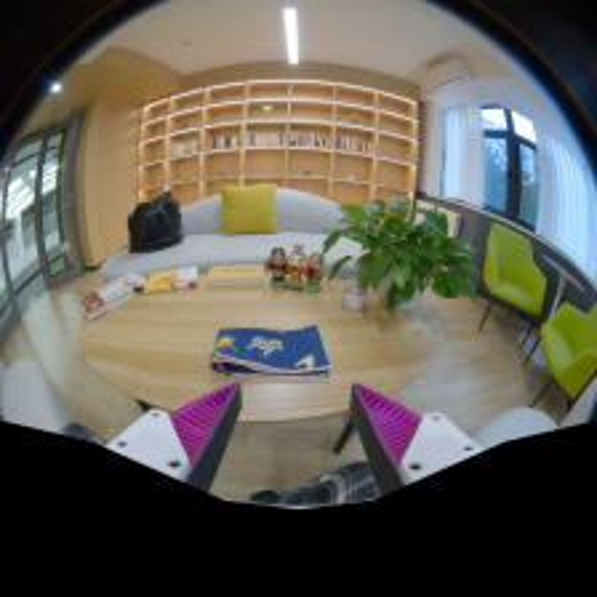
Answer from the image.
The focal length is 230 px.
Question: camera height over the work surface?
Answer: 365 mm

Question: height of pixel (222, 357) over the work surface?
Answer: 37 mm

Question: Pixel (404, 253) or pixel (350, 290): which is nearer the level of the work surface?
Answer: Pixel (350, 290)

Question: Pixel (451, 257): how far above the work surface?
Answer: 234 mm

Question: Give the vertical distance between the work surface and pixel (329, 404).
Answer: 0 mm

